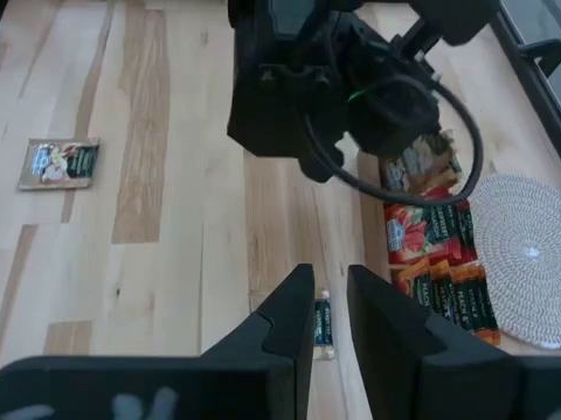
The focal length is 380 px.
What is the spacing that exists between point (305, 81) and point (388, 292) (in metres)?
0.13

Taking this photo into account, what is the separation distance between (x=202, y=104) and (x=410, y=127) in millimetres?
308

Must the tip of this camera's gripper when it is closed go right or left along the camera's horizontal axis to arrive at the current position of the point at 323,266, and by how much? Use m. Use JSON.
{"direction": "right", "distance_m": 0.028}

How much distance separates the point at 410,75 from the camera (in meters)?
0.27

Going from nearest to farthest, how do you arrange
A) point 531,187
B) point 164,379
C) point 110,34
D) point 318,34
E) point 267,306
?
point 164,379
point 267,306
point 318,34
point 531,187
point 110,34

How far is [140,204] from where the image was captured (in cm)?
40.2

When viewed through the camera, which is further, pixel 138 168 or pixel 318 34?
pixel 138 168

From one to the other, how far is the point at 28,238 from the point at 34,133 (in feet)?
0.44

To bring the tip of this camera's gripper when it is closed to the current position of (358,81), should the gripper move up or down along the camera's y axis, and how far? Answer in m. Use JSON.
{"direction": "up", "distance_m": 0.105}

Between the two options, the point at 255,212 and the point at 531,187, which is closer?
the point at 255,212

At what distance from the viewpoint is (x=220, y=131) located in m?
0.46

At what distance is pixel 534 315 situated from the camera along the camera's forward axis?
0.36 metres

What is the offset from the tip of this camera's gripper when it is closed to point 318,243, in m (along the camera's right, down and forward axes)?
(0.025, 0.015, 0.284)

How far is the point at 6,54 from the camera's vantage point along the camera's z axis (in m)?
0.49

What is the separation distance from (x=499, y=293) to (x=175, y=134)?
1.279ft

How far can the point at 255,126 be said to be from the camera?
20.2 centimetres

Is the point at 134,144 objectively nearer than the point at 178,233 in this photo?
No

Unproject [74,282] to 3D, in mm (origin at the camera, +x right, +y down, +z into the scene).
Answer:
(-191, 68, 357)

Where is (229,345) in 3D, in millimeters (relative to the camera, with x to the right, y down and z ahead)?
(-8, 22, 62)

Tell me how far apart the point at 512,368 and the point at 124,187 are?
0.42 meters

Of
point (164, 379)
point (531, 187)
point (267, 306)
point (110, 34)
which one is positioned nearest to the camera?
point (164, 379)

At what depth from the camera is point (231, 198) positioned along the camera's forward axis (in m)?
0.41

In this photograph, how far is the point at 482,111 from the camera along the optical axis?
50.0 centimetres

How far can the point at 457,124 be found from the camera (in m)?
0.49

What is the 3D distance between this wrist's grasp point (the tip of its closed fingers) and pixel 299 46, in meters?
0.13

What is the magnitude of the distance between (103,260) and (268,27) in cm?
28.1

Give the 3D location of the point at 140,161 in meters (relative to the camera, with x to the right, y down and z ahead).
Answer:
(-0.155, -0.054, 0.428)
